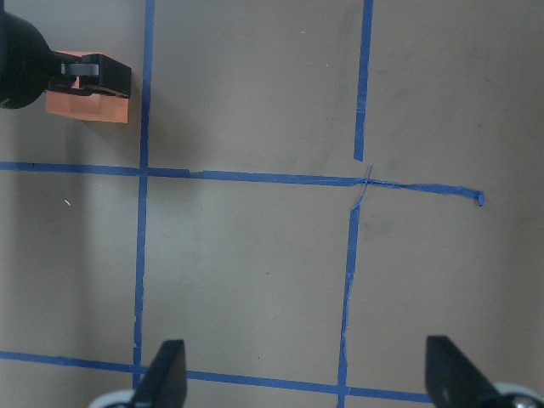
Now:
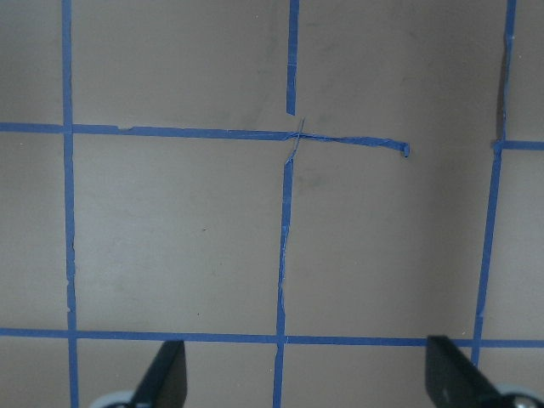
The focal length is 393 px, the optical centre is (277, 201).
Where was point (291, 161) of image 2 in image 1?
[357, 207]
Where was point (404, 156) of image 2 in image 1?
[478, 205]
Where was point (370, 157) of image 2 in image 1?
[441, 205]
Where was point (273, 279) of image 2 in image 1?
[335, 327]
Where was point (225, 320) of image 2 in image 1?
[285, 365]
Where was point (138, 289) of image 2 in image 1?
[201, 329]
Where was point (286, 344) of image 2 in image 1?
[347, 396]
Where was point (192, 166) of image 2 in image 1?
[258, 209]
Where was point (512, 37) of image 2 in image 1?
out of view
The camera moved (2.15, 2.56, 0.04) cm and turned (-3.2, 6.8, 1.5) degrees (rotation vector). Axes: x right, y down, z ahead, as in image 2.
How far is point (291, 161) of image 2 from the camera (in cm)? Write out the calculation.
Same point in image 1: (357, 207)
Lens distortion: small
Corrected for the turn = (357, 207) rotated by (3.2, -6.8, -1.5) degrees = (309, 184)
Parallax in y = 184 - 161 = 23 px
Pixels from centre = 184 - 201 = -17 px
Depth = (focal length · move down - pixels from centre · move ahead) / parallax = (393 · 2.56 - (-17) · 0.04) / 23 = (1006.08 - (-0.68)) / 23 = 1006.76 / 23 = 43.8 cm
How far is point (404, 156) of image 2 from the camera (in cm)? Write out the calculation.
Same point in image 1: (478, 205)
Lens distortion: small
Corrected for the turn = (478, 205) rotated by (3.2, -6.8, -1.5) degrees = (422, 179)
Parallax in y = 179 - 156 = 23 px
Pixels from centre = 179 - 201 = -22 px
Depth = (focal length · move down - pixels from centre · move ahead) / parallax = (393 · 2.56 - (-22) · 0.04) / 23 = (1006.08 - (-0.88)) / 23 = 1006.96 / 23 = 43.8 cm
